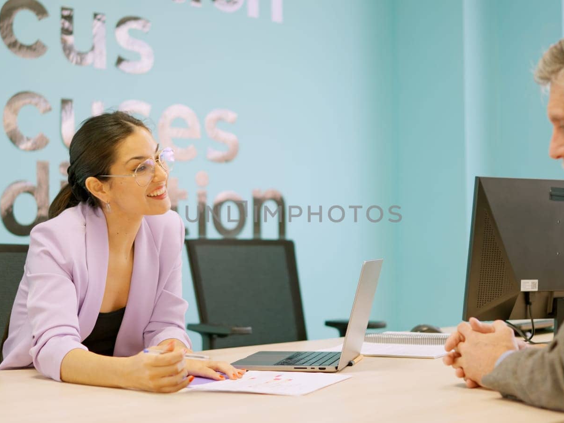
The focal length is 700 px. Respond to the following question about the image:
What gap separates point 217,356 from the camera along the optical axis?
1855 mm

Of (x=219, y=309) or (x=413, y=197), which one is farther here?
(x=413, y=197)

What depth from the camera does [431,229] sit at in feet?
13.3

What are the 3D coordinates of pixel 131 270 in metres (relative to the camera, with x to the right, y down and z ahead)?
(-0.42, 0.17, 1.98)

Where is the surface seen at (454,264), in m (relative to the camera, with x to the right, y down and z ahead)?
(0.98, 0.30, 3.94)

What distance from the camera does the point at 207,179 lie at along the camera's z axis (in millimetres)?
3412

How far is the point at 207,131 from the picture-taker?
134 inches

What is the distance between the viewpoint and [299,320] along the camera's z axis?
9.37 feet

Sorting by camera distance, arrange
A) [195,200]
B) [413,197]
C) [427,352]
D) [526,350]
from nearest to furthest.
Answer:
[526,350]
[427,352]
[195,200]
[413,197]

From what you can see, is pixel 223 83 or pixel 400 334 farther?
pixel 223 83

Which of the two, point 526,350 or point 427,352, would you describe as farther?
point 427,352

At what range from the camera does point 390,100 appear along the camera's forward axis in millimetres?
4253

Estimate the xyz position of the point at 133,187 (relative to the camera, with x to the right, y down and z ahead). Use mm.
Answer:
(-409, -67, 1927)

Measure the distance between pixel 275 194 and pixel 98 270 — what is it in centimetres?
192

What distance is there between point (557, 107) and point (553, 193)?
29.8 inches

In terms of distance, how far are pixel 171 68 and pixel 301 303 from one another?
1291 millimetres

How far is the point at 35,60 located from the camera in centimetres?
293

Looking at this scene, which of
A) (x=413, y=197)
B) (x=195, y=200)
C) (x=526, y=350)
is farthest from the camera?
(x=413, y=197)

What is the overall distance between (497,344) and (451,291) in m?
2.70

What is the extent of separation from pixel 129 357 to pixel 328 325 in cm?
156

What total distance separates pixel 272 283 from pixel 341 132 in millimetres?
1433

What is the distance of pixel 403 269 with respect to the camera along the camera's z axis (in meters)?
4.20

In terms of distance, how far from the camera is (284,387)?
1.36 m
